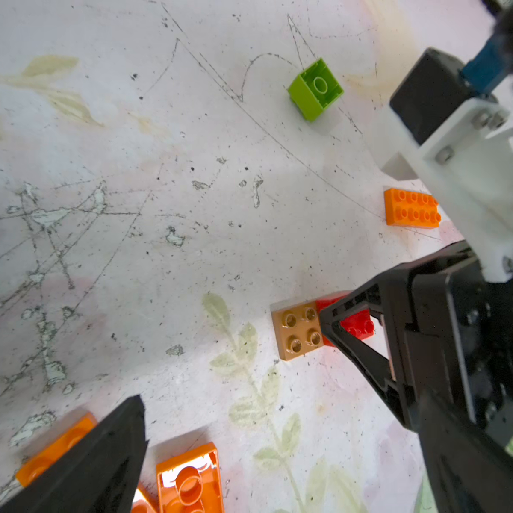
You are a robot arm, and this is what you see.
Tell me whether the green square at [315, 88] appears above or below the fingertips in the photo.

In the photo, the green square at [315, 88] is above the fingertips.

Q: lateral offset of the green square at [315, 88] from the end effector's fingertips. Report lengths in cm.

2.5 cm to the right to line up with the green square at [315, 88].

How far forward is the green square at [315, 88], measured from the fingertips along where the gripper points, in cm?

Roughly 19.4 cm.

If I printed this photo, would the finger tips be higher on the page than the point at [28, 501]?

Yes.

